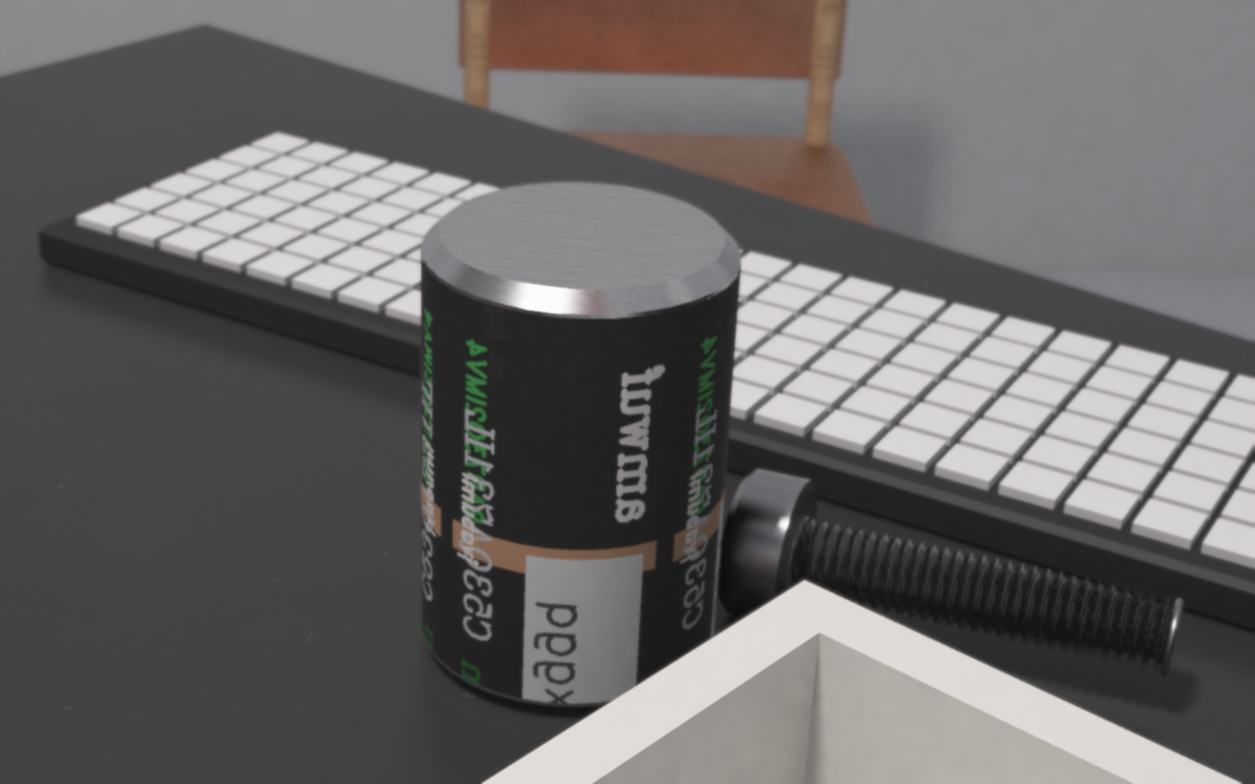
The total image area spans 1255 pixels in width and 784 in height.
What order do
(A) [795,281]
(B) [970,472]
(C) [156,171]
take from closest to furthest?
(B) [970,472] → (A) [795,281] → (C) [156,171]

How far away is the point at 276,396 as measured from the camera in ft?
2.044

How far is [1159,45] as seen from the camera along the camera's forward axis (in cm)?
298.5

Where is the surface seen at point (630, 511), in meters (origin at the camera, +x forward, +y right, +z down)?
(0.455, 0.001, 0.027)

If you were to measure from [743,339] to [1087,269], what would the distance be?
8.546 ft

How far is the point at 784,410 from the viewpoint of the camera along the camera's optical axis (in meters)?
0.592

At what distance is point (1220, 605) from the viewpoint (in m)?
0.526

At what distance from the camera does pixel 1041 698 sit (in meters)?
0.363

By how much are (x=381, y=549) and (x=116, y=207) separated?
0.759ft

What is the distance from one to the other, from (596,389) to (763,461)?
6.01 inches

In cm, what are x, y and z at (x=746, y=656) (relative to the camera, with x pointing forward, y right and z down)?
(37.1, 2.2, 4.9)

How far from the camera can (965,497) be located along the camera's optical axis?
0.555m

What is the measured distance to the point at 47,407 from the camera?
610 mm

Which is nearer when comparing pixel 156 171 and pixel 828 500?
pixel 828 500

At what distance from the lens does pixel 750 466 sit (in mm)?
586

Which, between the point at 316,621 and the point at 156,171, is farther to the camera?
the point at 156,171

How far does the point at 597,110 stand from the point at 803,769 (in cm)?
265.0
